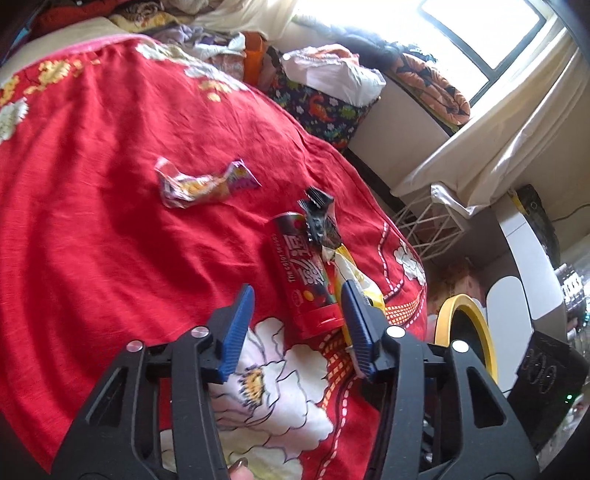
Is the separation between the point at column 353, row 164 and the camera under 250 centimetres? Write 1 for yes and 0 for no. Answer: 1
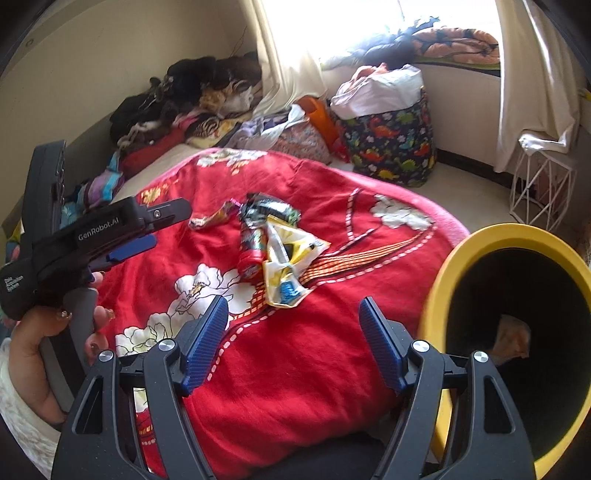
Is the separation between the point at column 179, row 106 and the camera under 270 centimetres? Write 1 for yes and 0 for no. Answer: 1
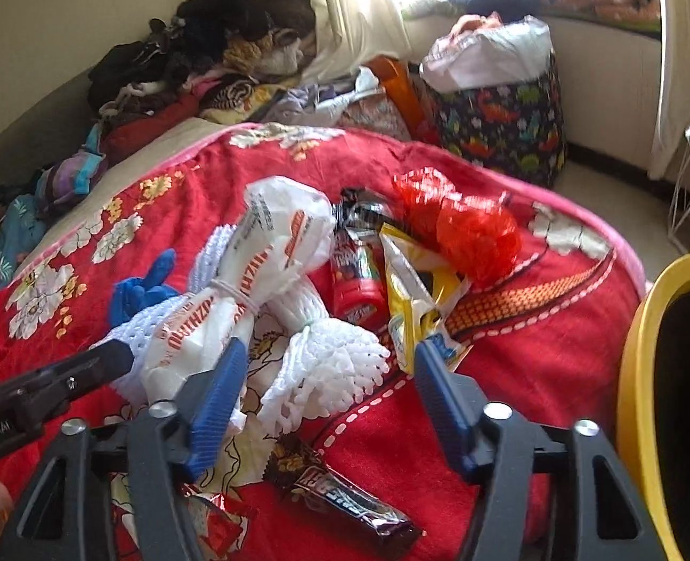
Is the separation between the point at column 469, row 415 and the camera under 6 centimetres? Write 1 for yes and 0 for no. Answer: 0
